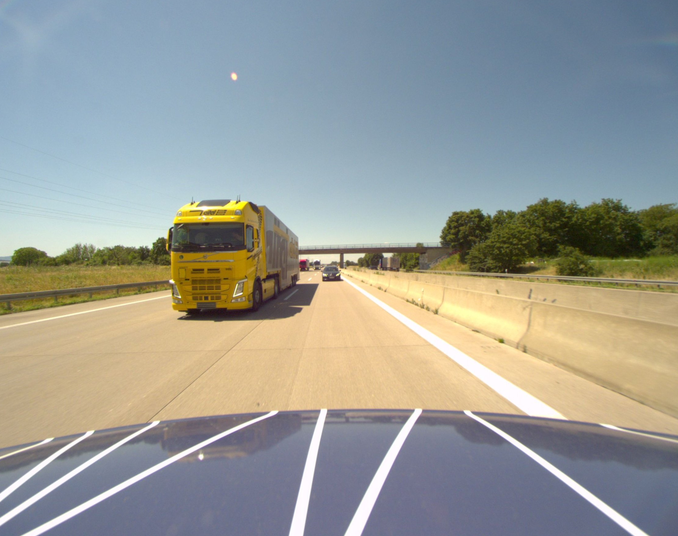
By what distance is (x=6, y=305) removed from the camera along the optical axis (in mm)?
12875

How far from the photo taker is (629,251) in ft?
189

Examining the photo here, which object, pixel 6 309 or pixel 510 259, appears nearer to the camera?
pixel 6 309

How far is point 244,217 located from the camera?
8.74 metres

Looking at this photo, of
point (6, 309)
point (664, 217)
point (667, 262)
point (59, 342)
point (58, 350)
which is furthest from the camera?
point (664, 217)

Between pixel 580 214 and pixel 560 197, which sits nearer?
pixel 580 214

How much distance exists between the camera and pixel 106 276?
2097cm

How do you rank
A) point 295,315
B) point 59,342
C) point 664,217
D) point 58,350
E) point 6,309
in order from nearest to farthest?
point 58,350
point 59,342
point 295,315
point 6,309
point 664,217

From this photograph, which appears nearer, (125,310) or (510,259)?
(125,310)

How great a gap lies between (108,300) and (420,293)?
55.6 ft

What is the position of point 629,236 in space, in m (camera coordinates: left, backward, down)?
(-56.27, -57.85, -6.02)

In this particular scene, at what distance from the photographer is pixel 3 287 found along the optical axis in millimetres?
13860

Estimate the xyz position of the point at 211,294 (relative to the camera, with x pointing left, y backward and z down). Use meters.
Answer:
(3.98, -8.44, 0.81)

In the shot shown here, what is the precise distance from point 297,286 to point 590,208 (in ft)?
204

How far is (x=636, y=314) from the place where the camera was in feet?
17.6

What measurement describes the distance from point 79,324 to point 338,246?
2825 inches

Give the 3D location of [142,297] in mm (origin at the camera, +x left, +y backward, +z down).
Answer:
(12325, -16758, 1824)

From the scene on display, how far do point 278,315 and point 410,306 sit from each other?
4744mm

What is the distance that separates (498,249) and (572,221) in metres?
23.0

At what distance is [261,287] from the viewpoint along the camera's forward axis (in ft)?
33.7

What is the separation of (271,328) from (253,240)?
9.53ft

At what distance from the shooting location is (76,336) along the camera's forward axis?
6.92 meters

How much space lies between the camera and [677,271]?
87.8 feet
